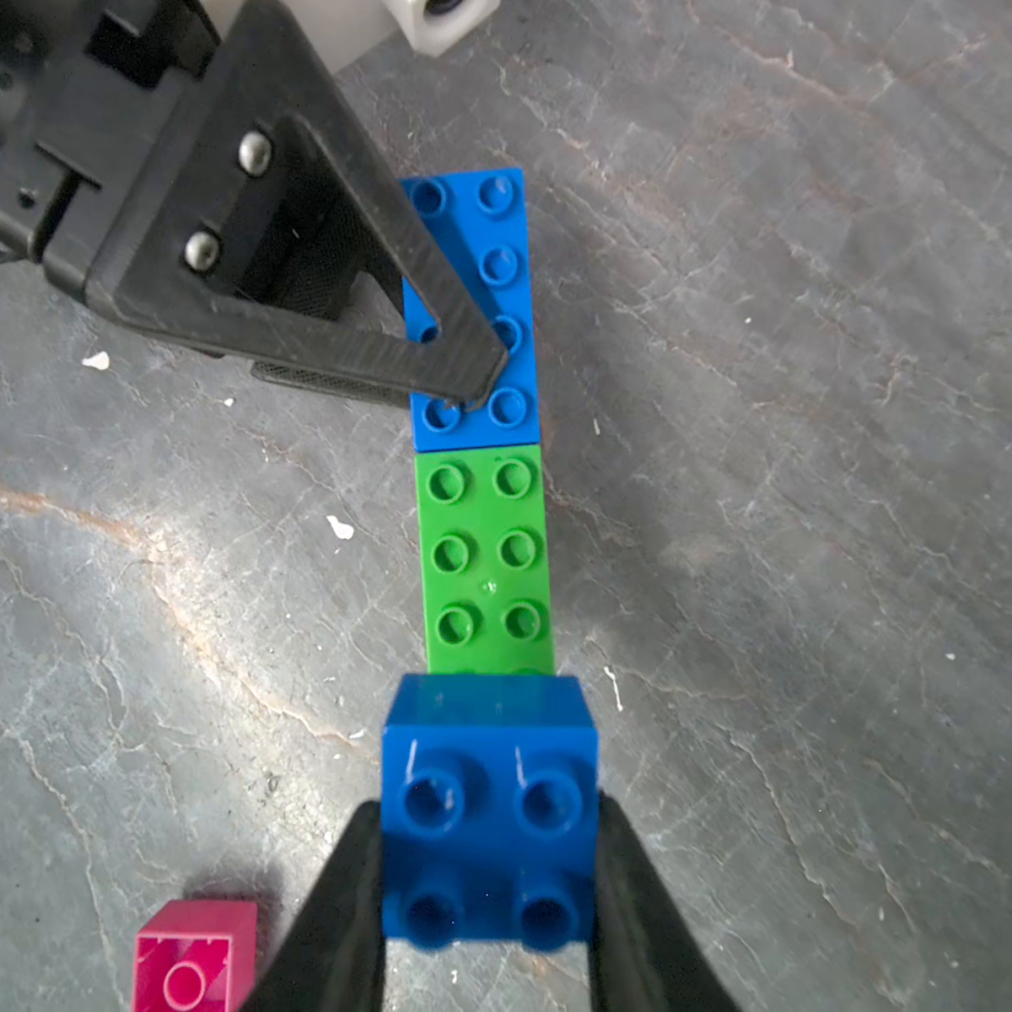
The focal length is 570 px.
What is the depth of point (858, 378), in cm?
21.9
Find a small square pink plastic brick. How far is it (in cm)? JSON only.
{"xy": [195, 943], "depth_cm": 18.6}
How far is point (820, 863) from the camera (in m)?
0.200
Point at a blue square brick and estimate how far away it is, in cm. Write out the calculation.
Pixel: (487, 740)
Endpoints: (381, 811), (597, 813)
Apparent size = √((597 − 381)² + (813 − 811)²) = 216 px
Physical size ≈ 3.1 cm
Depth = focal length × physical size ÷ apparent size = 570 × 3.1 ÷ 216 = 8.2 cm
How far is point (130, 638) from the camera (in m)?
0.213
